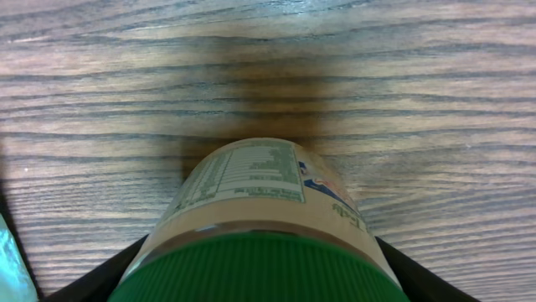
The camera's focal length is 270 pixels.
Prompt: Would a depth camera at this viewpoint give the teal packet at (18, 288) a greater depth reading than the green ribbed cap at (263, 267)?
Response: Yes

Prompt: Numbering the items starting from the image's right edge, which gets number 1, the teal packet at (18, 288) or the green ribbed cap at (263, 267)?
Response: The green ribbed cap

Prompt: Measuring how far the green ribbed cap at (263, 267) is from the teal packet at (18, 288), with the tape's end hooked on the teal packet at (18, 288), which way does the tape run across the photo: right or left?
Response: Right

